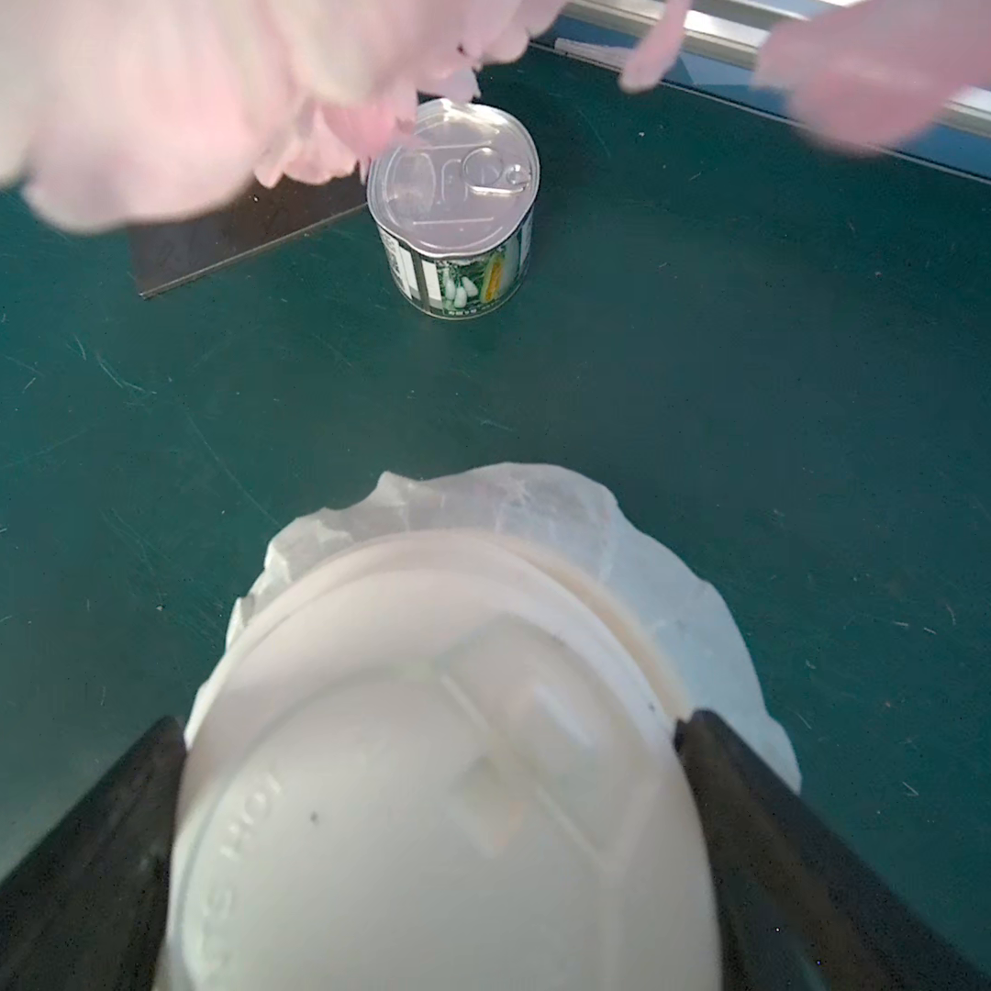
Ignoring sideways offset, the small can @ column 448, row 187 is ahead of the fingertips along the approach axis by 22.8 cm.
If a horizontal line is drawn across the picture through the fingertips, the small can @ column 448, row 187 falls above it.
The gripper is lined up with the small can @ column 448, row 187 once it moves 1.1 cm right and 5.1 cm up.
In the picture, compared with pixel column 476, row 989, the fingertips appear higher.
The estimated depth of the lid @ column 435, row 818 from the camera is 7.8 cm.
